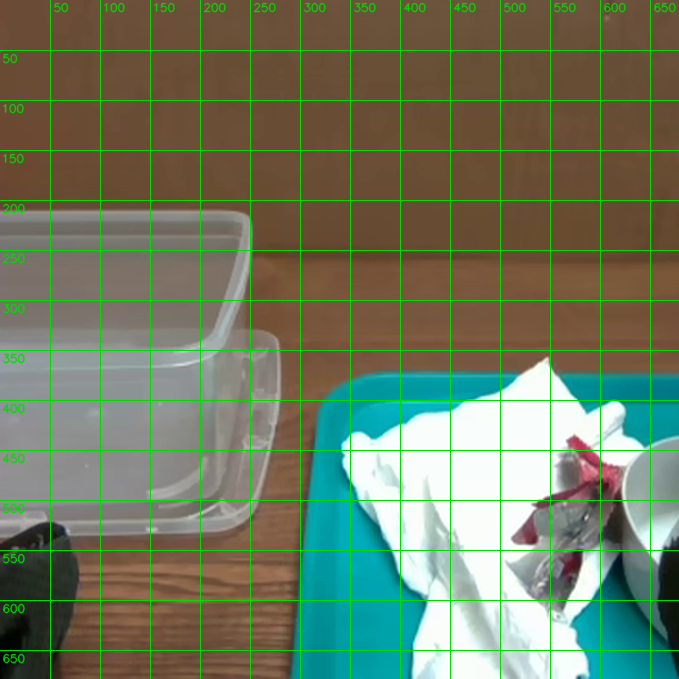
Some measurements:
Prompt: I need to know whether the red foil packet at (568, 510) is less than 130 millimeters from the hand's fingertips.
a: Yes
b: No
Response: b

